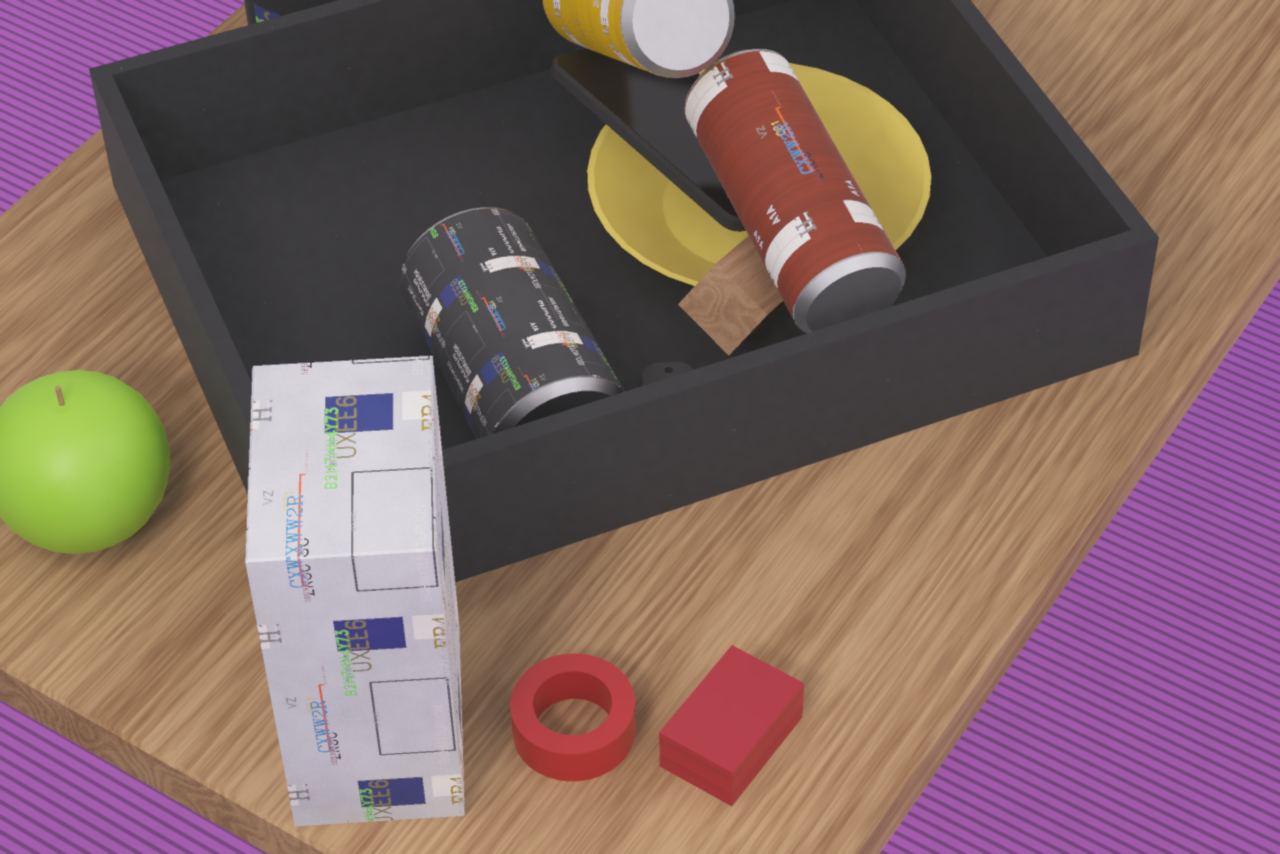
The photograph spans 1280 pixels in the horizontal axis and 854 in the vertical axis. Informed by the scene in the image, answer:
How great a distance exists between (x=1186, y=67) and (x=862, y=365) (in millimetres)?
318

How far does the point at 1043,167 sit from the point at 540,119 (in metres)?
0.257

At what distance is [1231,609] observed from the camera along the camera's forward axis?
234.2cm

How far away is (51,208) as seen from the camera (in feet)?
4.418

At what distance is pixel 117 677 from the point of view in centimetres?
115.6

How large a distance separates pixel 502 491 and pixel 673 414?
3.10 inches

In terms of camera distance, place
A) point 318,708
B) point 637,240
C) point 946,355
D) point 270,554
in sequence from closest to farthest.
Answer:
1. point 270,554
2. point 318,708
3. point 946,355
4. point 637,240

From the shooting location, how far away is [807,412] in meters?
1.203

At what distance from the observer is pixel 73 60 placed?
2839 millimetres

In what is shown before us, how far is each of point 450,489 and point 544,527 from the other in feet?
0.193

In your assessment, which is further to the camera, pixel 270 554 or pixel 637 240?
pixel 637 240

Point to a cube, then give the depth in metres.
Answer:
(733, 297), 1.225 metres

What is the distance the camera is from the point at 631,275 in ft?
4.286

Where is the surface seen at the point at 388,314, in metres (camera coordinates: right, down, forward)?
(-0.117, -0.052, 1.291)

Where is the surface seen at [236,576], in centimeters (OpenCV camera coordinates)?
(-17.3, 6.4, 119.1)

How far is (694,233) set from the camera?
1.319m

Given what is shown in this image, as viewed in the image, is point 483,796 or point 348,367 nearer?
point 348,367

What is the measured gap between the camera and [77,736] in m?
1.162
